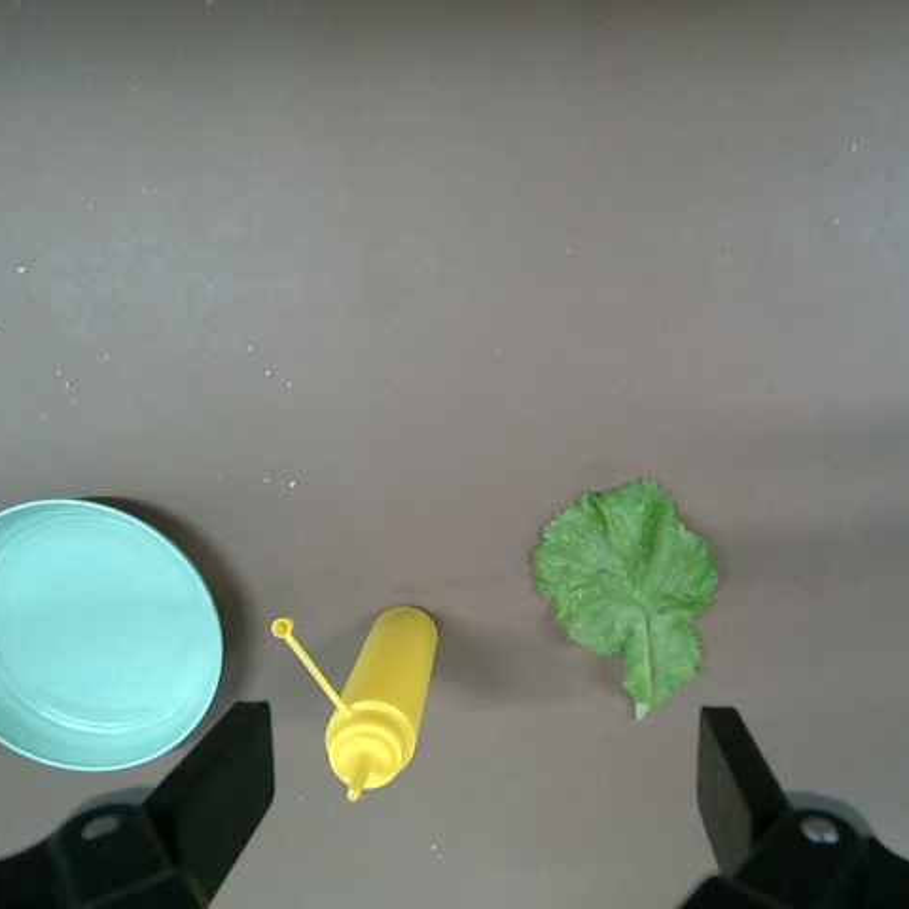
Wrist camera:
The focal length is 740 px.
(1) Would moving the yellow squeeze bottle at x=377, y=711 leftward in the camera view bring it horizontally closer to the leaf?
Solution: no
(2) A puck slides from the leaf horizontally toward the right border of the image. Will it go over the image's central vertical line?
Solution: no
